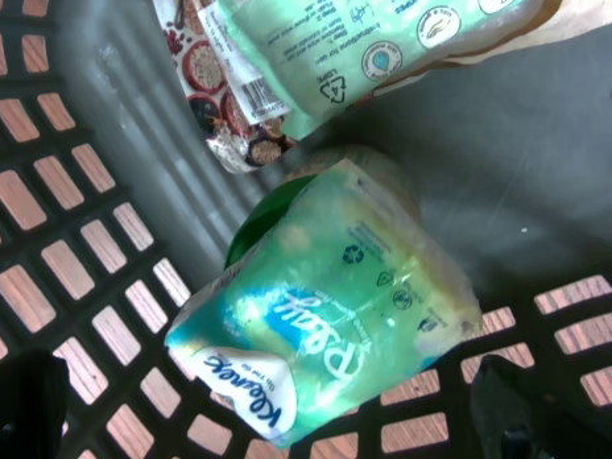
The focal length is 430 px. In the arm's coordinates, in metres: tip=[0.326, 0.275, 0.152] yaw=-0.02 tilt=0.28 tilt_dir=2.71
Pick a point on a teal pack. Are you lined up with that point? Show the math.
Teal pack: pixel (340, 306)
Spot straight below the gripper: (279, 330)
Offset right in the picture ≈ 0.015 m
Offset up in the picture ≈ 0.009 m
Picture right, in the arm's axes = (cos(yaw), sin(yaw)) = (cos(-0.02), sin(-0.02)) = (1.000, -0.020)
Picture up, in the arm's axes = (-sin(yaw), cos(yaw)) = (0.020, 1.000)
Move = offset right × picture right + offset up × picture up = 0.015 × (1.000, -0.020) + 0.009 × (0.020, 1.000) = (0.015, 0.009) m
New position = tip + move = (0.326, 0.275) + (0.015, 0.009) = (0.341, 0.284) m
Length of the move = √(0.015² + 0.009²) = 0.017 m
Lined up (within 0.02 m)? 0.017 < 0.02, so yes
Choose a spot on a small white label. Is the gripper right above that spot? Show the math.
Small white label: pixel (261, 107)
Spot straight below the gripper: (279, 330)
Offset right in the picture ≈ -0.029 m
Offset up in the picture ≈ 0.048 m
Picture right, in the arm's axes = (cos(yaw), sin(yaw)) = (cos(-0.02), sin(-0.02)) = (1.000, -0.020)
Picture up, in the arm's axes = (-sin(yaw), cos(yaw)) = (0.020, 1.000)
Move = offset right × picture right + offset up × picture up = -0.029 × (1.000, -0.020) + 0.048 × (0.020, 1.000) = (-0.028, 0.049) m
New position = tip + move = (0.326, 0.275) + (-0.028, 0.049) = (0.298, 0.324) m
Length of the move = √((-0.028)² + 0.049²) = 0.056 m
Lined up (within 0.02 m)? 0.056 ≥ 0.02, so no
